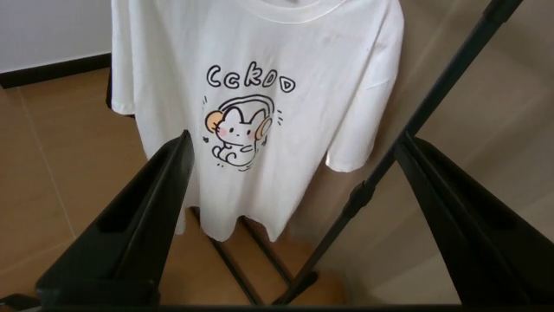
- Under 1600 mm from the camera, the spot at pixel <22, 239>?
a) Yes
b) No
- a
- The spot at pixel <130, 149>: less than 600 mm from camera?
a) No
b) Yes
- a
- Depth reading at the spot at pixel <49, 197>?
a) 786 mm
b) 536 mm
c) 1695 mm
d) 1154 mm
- d
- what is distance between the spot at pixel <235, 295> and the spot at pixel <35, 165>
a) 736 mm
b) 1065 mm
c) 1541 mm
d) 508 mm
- b
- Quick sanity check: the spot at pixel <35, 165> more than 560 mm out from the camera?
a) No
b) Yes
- b
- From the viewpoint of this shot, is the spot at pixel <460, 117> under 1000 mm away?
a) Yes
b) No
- a
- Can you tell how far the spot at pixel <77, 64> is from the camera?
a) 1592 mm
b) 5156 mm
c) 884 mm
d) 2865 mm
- a
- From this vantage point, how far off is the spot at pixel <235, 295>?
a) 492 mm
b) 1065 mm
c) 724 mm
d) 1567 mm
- b
